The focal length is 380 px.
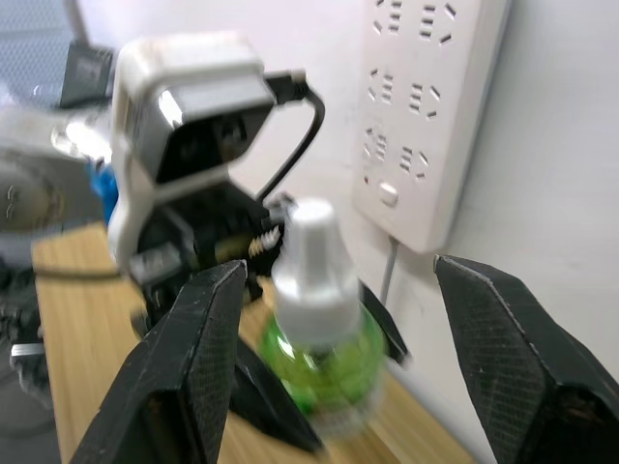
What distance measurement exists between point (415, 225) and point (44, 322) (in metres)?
0.474

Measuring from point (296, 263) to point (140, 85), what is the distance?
72 mm

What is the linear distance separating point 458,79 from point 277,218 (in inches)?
5.93

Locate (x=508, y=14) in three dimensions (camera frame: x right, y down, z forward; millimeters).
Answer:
(108, -119, 203)

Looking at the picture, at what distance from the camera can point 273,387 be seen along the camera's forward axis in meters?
0.122

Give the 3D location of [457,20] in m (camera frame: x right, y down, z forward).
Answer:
(0.086, -0.123, 0.216)

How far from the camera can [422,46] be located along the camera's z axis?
240mm

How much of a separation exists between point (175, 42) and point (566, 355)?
0.425ft

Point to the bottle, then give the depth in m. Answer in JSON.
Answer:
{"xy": [319, 337], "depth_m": 0.126}

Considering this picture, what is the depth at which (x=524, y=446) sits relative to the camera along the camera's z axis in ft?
0.212

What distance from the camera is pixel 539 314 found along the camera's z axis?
6.9cm

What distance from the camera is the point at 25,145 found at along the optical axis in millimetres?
203

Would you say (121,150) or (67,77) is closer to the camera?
(121,150)

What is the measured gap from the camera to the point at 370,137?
1.014ft

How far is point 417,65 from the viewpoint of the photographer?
0.815ft

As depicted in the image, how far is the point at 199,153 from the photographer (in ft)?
0.450

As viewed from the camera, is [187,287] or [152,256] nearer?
[187,287]

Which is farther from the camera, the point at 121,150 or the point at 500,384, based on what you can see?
the point at 121,150
